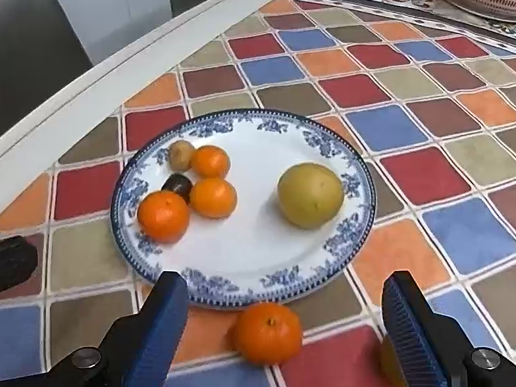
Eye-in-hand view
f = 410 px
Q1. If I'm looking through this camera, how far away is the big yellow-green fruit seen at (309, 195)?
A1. 28.6 cm

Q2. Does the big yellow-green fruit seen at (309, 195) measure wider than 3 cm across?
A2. yes

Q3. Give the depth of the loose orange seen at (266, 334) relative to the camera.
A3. 22.0 cm

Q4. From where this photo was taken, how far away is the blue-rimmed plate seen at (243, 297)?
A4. 25.7 cm

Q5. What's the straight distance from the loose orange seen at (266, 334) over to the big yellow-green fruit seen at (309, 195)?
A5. 10.5 cm

